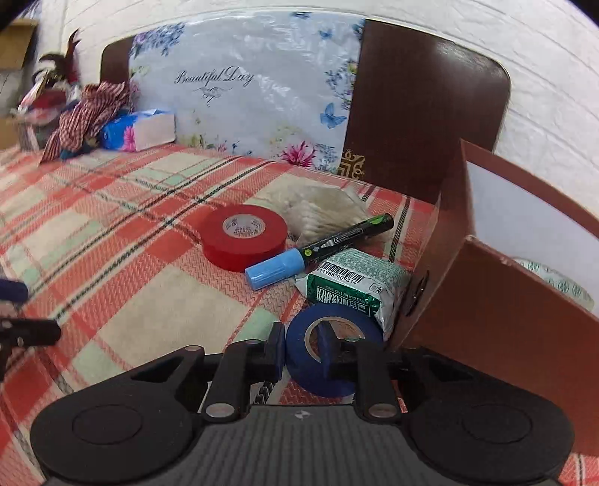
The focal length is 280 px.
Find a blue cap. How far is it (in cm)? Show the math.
Location: (288, 264)
Endpoints: (247, 281), (302, 257)
Apparent span = √((302 - 247)² + (281 - 257)²) = 60 px
Real span ≈ 4.3 cm
Distance from the camera = focal length × real span / apparent span = 280 × 4.3 / 60 = 20.1 cm
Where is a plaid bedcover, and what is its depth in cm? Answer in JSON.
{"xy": [100, 237], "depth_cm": 21.0}
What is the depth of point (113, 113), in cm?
39.2
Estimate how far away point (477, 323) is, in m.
0.087
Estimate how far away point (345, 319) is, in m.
0.158
